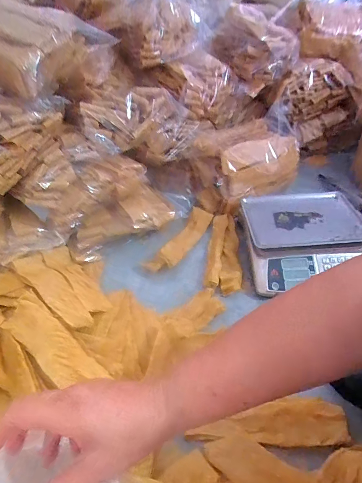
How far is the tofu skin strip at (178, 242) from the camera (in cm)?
99.1
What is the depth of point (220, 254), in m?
0.941
